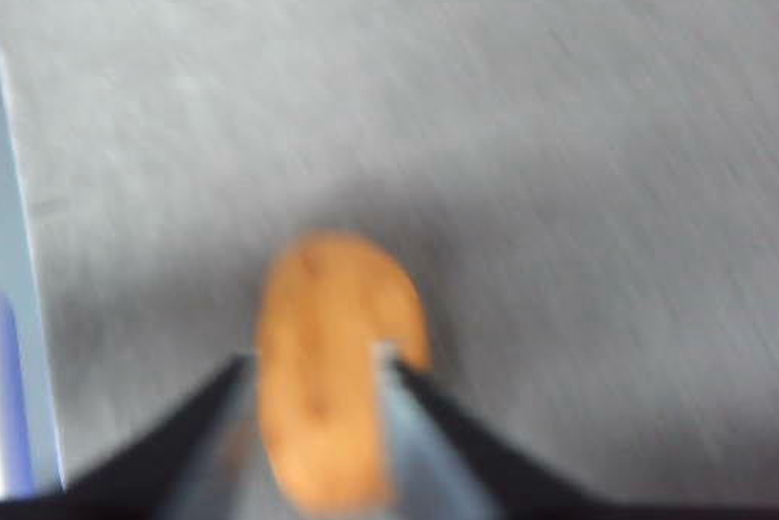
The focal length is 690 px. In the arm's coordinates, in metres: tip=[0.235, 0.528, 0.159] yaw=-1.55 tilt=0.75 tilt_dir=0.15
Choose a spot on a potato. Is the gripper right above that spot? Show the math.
Potato: at (336, 368)
Going straight down, the gripper lands at: (354, 421)
Offset right in the image ≈ -0.006 m
Offset up in the image ≈ 0.015 m
Image right, in the arm's axes = (cos(yaw), sin(yaw)) = (cos(-1.55), sin(-1.55)) = (0.021, -1.000)
Image up, in the arm's axes = (-sin(yaw), cos(yaw)) = (1.000, 0.021)
Move = offset right · image right + offset up · image up = -0.006 · (0.021, -1.000) + 0.015 · (1.000, 0.021) = (0.015, 0.006) m
New position = tip + move = (0.235, 0.528) + (0.015, 0.006) = (0.250, 0.534) m
Length of the move = √(0.015² + 0.006²) = 0.016 m
Lined up (within 0.02 m)? 0.016 < 0.02, so yes
